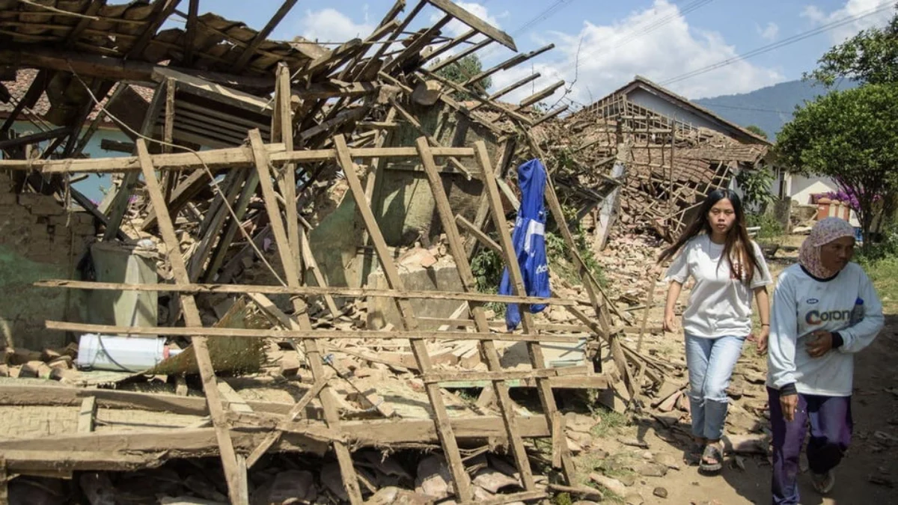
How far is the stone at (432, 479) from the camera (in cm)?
447.3
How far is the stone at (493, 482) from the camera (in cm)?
453.1
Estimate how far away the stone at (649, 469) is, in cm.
514.1
